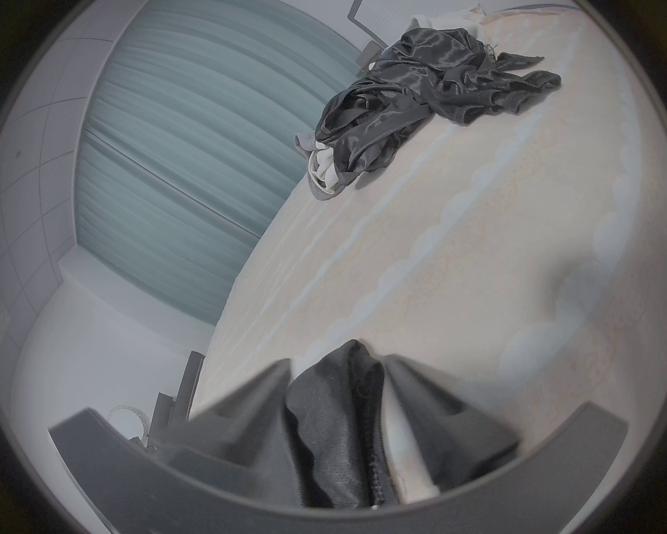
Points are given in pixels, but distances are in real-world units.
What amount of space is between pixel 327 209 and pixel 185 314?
2.769m

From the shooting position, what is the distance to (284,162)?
125.6 cm

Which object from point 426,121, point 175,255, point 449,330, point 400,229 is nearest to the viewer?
point 449,330

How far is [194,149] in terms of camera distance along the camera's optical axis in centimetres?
105.6

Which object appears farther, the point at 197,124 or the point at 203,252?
the point at 203,252

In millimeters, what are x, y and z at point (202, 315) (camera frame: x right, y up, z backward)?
(-1790, -653, -2086)

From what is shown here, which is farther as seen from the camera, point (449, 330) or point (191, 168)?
point (191, 168)

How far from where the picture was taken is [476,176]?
0.088 meters

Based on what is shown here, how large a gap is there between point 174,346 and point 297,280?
8.546ft

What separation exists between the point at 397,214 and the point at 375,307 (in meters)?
0.077

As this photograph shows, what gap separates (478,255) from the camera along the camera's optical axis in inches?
2.87

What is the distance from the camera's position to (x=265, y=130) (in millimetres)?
1092

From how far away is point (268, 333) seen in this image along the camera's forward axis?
237 mm

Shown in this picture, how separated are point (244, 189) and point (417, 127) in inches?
59.21

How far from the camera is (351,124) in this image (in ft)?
0.642

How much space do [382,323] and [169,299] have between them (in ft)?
9.110

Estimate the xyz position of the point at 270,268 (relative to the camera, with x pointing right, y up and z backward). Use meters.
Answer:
(-0.146, -0.004, -0.406)

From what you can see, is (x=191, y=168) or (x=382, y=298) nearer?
(x=382, y=298)

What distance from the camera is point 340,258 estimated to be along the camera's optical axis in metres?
0.178

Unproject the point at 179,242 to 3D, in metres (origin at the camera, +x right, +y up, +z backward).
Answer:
(-1.574, 0.255, -1.475)

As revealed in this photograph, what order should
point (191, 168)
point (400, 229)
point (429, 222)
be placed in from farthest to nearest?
point (191, 168)
point (400, 229)
point (429, 222)

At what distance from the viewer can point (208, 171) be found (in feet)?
3.889

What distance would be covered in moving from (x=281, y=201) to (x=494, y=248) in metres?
1.553
